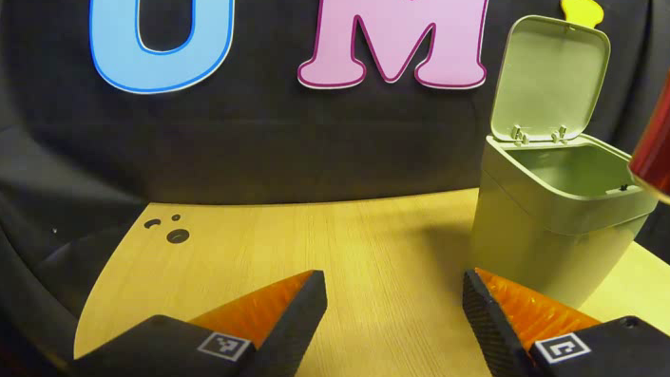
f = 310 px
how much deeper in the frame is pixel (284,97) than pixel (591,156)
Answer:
15.0 centimetres
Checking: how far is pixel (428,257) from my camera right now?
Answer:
53.1 centimetres
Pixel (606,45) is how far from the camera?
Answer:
26.0 centimetres
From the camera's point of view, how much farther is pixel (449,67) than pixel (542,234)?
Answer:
22.1 centimetres
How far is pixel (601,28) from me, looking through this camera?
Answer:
40.8 centimetres
